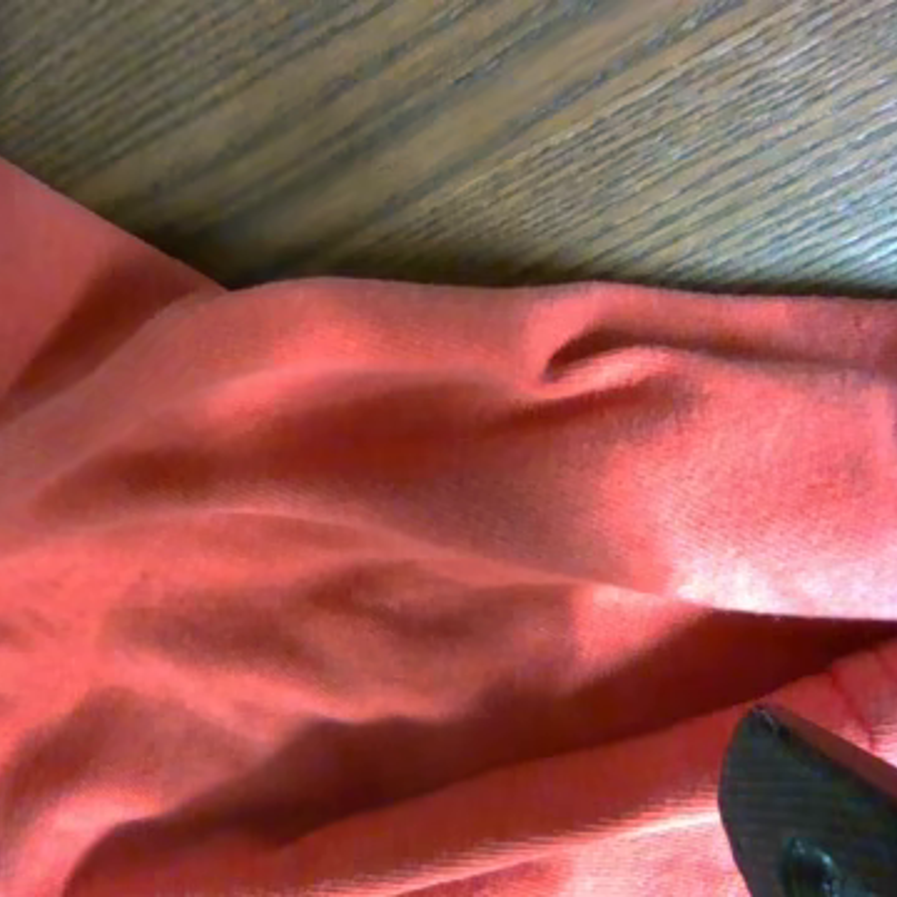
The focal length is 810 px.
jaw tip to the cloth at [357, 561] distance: 5.8cm
